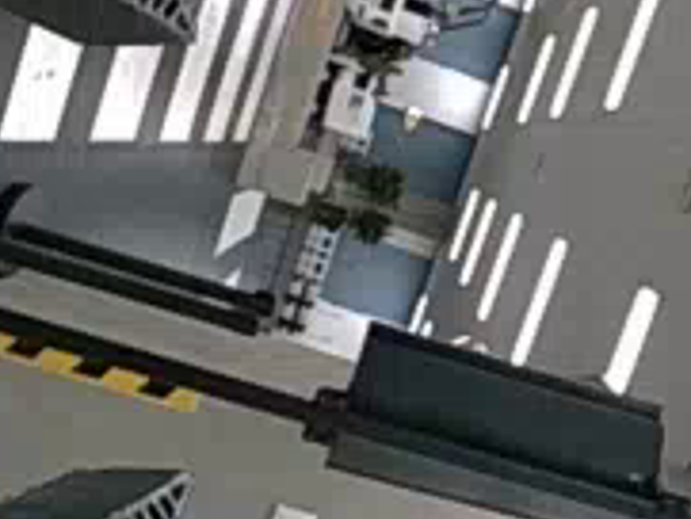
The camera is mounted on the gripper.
Can you tell how far pixel [639, 154] is from the camera (m)? Leave out the unit.
=> 5.10
Can you tell how far pixel [230, 82] is from the camera (m)? Leave out the unit.
=> 5.01
Can you tell how far pixel [20, 150] is from the camera (m)? Leave out the unit.
=> 2.69
Can you tell how far pixel [582, 219] is from the camera (m)? Leave out the unit.
=> 6.00
Can you tell how far pixel [85, 66] is from the camera (m)? Leave out the unit.
=> 2.92
Can you tell how far pixel [620, 288] is from the camera (m)? Leave out the unit.
=> 4.71
